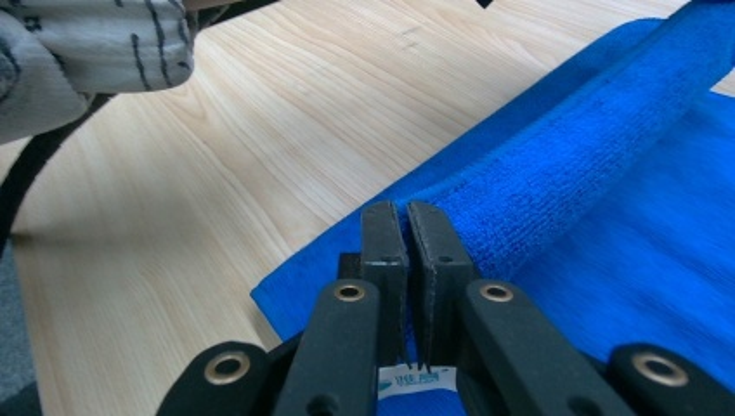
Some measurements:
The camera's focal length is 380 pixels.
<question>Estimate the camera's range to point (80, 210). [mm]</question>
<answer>219 mm</answer>
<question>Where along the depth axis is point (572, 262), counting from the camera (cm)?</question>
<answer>17.2 cm</answer>
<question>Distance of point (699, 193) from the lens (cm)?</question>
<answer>19.1 cm</answer>
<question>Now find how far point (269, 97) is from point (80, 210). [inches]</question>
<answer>5.5 in</answer>
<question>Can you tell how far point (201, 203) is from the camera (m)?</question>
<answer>0.216 m</answer>
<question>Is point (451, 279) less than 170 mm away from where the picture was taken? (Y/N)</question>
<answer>Y</answer>
